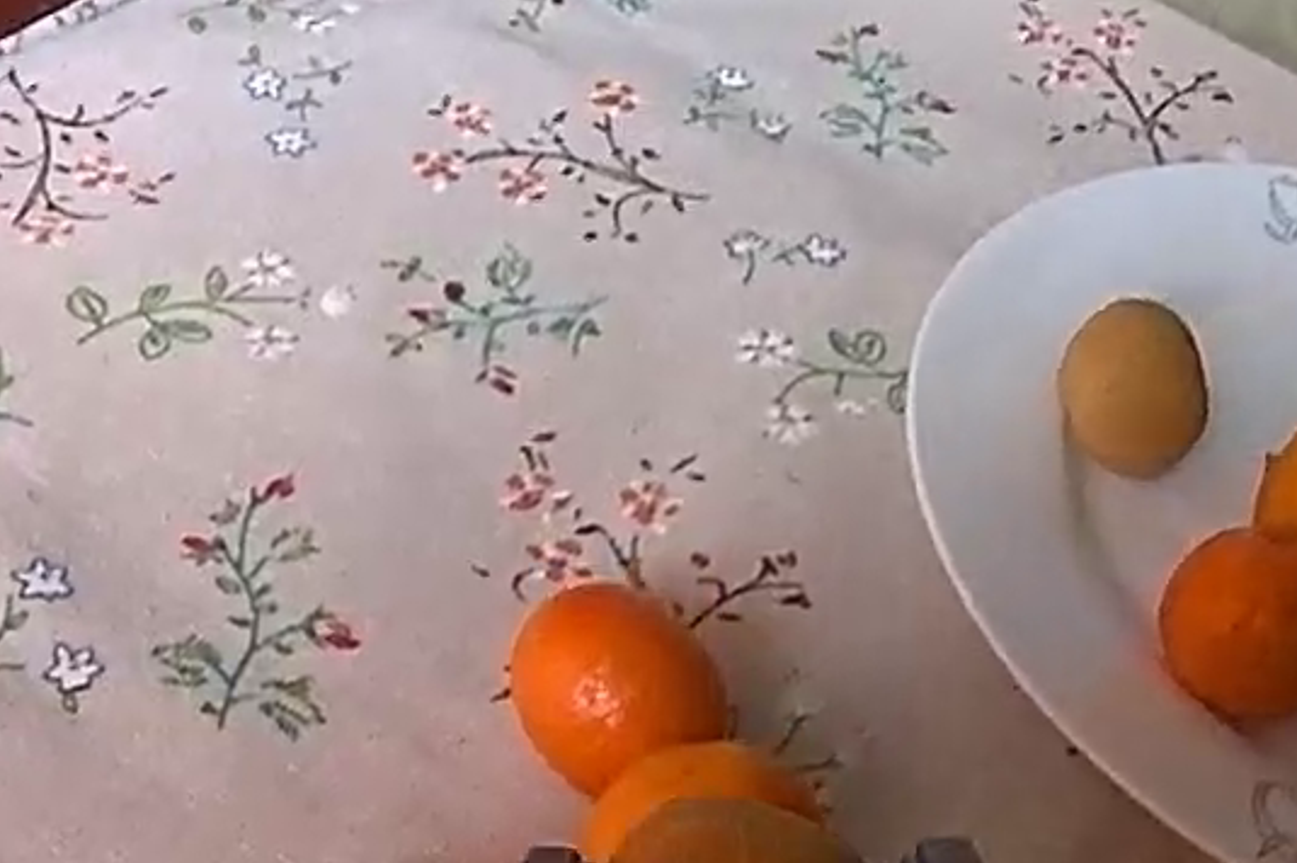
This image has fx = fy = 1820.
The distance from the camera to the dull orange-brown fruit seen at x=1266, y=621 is 10.7 inches.
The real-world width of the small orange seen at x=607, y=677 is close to 1.1 inches.
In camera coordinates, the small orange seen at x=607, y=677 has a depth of 9.7 inches.
